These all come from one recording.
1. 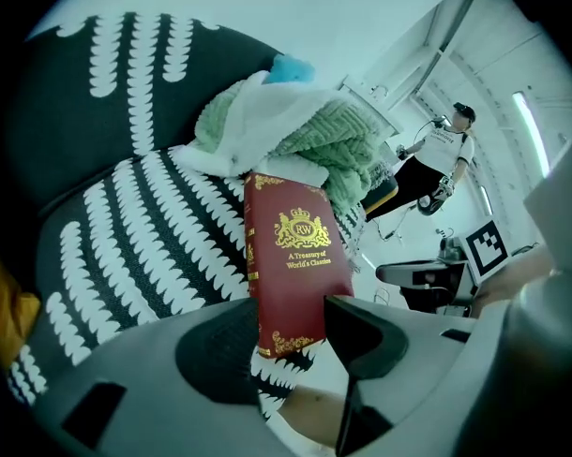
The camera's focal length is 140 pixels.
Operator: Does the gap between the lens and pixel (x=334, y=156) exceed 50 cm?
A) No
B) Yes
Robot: A)
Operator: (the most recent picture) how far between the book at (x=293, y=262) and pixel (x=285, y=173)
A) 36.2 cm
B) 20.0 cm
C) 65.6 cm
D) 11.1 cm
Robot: B)
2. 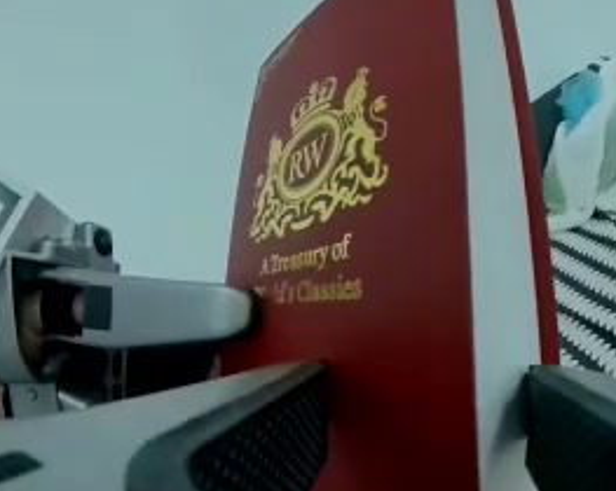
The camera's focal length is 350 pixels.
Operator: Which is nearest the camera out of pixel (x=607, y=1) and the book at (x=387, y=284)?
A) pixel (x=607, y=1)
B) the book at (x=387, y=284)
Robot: B)
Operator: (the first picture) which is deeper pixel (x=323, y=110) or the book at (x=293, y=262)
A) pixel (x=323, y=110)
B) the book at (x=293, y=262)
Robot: A)
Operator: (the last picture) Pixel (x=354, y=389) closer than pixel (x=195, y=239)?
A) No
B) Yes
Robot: B)
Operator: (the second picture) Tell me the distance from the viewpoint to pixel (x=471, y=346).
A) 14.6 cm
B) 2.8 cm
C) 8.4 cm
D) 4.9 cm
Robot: C)
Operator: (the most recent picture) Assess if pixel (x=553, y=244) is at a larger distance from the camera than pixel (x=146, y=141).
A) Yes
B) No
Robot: B)
